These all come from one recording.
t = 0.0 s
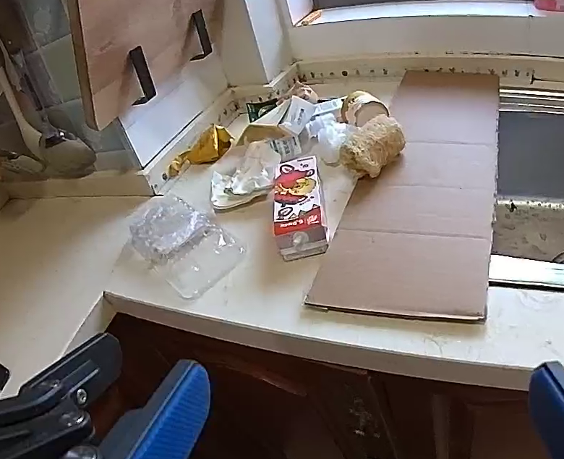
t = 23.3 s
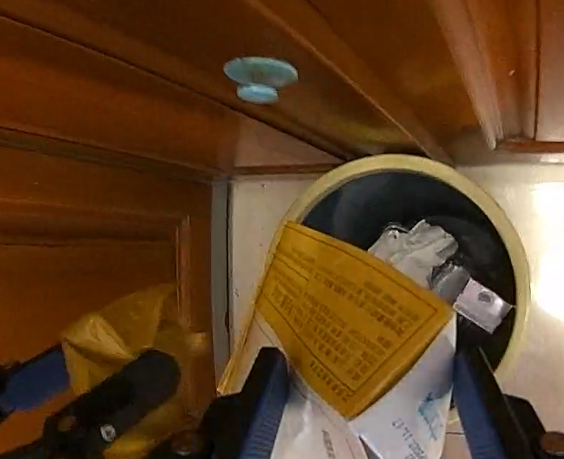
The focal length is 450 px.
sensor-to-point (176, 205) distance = 623 millimeters
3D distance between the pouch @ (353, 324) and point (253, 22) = 119 millimeters
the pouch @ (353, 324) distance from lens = 121 millimeters
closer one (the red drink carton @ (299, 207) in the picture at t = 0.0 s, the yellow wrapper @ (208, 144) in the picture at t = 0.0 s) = the red drink carton
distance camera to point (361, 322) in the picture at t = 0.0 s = 384 millimeters
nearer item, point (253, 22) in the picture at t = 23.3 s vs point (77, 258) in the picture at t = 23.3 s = point (253, 22) in the picture at t = 23.3 s
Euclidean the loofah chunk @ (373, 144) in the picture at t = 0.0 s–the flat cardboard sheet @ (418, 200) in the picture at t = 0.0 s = 88 millimeters
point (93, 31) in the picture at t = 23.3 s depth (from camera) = 169 millimeters
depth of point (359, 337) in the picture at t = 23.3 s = 117 millimeters
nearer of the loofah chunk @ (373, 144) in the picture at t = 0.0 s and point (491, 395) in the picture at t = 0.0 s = point (491, 395) in the picture at t = 0.0 s
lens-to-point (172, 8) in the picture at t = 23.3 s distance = 149 millimeters
